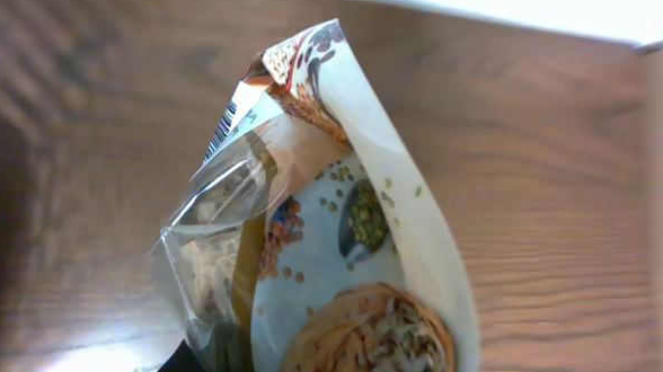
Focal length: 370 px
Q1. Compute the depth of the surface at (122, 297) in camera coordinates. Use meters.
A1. 0.269m.

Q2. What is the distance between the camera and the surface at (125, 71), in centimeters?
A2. 28.3cm.

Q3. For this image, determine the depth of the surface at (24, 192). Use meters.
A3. 0.260m.

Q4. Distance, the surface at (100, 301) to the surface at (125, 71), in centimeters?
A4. 17.8cm.

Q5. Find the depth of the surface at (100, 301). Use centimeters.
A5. 26.5cm.

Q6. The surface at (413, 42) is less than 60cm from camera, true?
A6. Yes.

